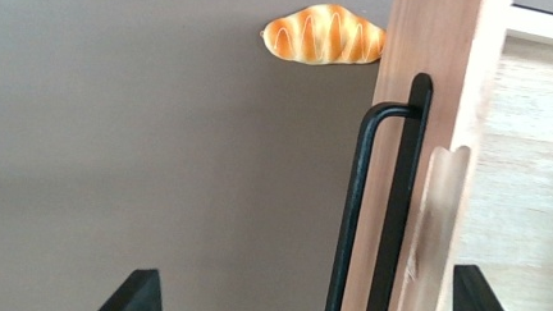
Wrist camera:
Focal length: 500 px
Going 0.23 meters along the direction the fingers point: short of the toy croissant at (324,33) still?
Yep
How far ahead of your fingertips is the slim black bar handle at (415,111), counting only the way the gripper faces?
0.134 meters
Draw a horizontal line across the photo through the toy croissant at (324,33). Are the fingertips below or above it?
Below
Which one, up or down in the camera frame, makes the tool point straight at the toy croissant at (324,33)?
Up
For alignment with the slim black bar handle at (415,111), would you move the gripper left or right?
Right
